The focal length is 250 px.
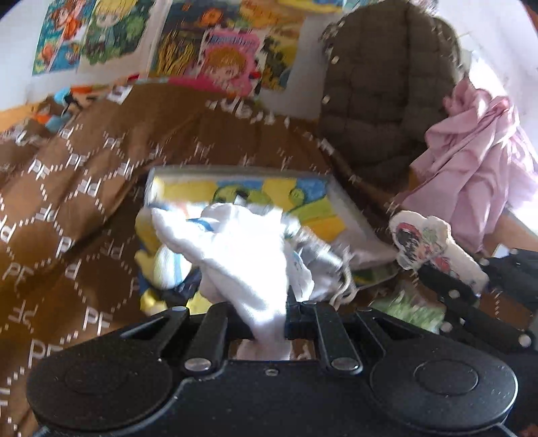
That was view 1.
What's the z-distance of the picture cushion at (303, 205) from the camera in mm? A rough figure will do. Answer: 474
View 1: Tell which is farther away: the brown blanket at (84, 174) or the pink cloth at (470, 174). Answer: pink cloth
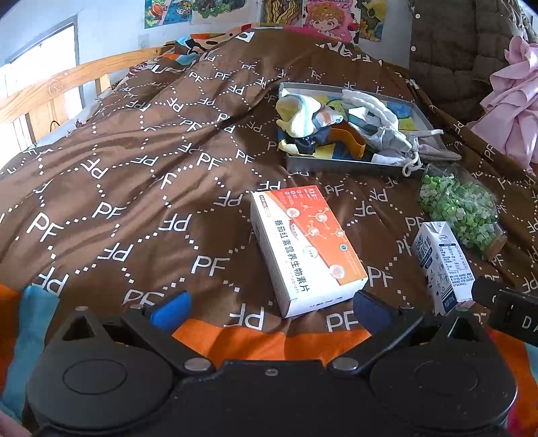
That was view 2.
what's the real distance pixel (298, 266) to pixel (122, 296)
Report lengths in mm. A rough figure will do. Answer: 160
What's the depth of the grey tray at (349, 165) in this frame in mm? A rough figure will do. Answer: 394
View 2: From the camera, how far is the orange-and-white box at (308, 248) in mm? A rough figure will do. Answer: 231
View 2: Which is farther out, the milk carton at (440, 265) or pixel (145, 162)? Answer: pixel (145, 162)
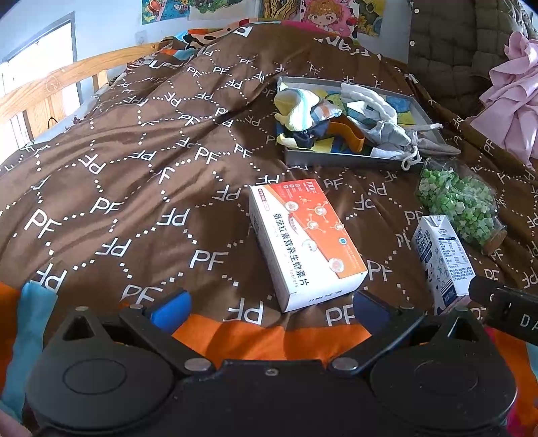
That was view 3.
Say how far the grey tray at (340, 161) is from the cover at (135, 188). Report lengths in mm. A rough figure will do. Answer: 313
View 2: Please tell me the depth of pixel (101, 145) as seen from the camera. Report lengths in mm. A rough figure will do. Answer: 259
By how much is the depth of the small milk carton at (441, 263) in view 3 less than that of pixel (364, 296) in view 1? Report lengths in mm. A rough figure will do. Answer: 116
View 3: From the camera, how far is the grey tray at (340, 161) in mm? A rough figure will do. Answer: 396
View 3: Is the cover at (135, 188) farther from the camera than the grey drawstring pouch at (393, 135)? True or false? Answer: false
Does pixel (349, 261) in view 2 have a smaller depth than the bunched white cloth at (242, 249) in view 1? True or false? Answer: false
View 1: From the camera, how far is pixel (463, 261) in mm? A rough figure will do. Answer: 134
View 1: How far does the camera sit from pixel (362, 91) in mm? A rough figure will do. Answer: 617
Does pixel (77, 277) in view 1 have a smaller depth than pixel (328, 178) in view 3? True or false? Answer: true
